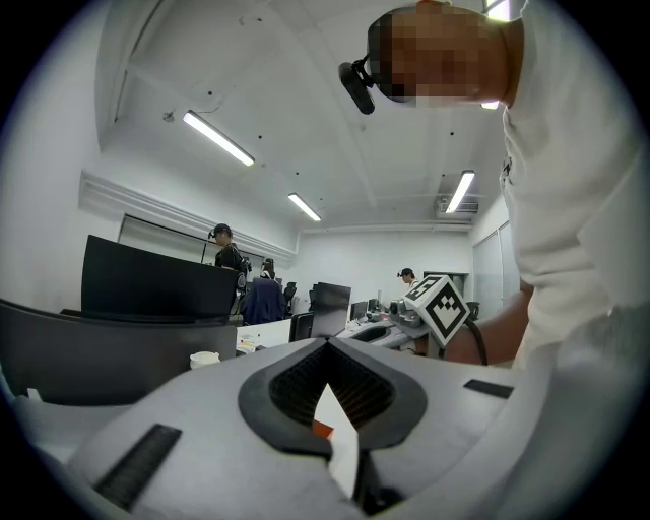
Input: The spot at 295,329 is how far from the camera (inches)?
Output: I'd say 34.3 in.
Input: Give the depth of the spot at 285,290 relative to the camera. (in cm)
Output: Around 413.0 cm.
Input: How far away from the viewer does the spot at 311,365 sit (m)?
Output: About 0.078 m from the camera.
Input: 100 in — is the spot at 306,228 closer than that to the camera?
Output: No
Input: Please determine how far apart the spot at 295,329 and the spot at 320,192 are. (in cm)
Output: They're about 351.1 cm apart.
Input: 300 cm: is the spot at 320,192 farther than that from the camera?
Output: Yes
